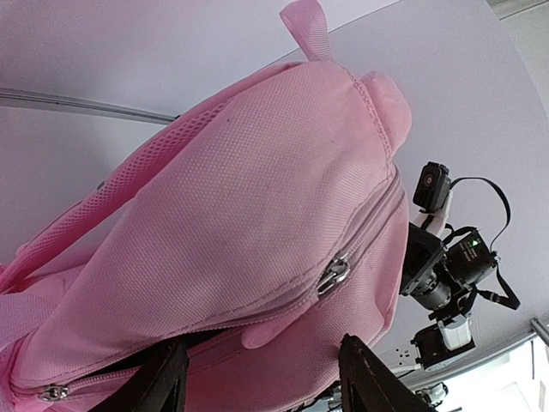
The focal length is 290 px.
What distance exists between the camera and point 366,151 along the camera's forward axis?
10.7 cm

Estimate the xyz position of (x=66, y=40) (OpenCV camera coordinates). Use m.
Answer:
(-0.304, -0.242, 0.324)

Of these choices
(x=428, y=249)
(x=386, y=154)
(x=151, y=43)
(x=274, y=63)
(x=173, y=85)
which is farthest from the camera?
(x=274, y=63)

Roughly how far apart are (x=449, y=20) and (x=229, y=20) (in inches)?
23.41

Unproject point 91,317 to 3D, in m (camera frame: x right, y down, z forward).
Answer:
(-0.052, 0.035, 0.071)

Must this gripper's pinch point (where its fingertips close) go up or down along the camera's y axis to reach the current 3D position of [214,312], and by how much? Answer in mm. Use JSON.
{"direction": "up", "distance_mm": 19}

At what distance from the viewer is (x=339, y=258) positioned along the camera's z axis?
0.321 ft

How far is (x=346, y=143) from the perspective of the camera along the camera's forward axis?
10.0 cm

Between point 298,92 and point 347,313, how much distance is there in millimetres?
79

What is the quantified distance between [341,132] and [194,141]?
0.051 metres

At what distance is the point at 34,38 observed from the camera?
0.914 ft

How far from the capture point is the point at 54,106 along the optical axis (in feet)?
1.333

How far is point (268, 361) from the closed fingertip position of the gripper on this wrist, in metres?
0.009

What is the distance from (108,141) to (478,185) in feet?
2.856

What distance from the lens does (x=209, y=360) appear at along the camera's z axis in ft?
0.321

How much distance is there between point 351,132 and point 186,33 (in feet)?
1.646

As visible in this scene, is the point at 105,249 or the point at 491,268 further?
the point at 491,268

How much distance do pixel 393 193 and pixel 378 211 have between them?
0.048 feet

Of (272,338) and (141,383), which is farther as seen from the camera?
(272,338)

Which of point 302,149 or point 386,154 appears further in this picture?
point 386,154

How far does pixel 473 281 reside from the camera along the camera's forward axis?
30.1cm

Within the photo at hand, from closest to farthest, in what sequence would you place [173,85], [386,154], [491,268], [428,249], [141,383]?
[141,383] → [386,154] → [428,249] → [491,268] → [173,85]

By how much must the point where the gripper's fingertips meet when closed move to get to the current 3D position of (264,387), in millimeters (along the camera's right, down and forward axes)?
(-1, 20, 2)

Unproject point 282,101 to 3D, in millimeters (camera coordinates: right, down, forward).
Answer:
(5, -30, 85)

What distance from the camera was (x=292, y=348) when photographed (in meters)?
0.096

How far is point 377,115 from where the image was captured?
117mm

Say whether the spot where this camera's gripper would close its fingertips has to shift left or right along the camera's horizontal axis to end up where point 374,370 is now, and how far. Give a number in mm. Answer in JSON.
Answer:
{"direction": "right", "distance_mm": 30}
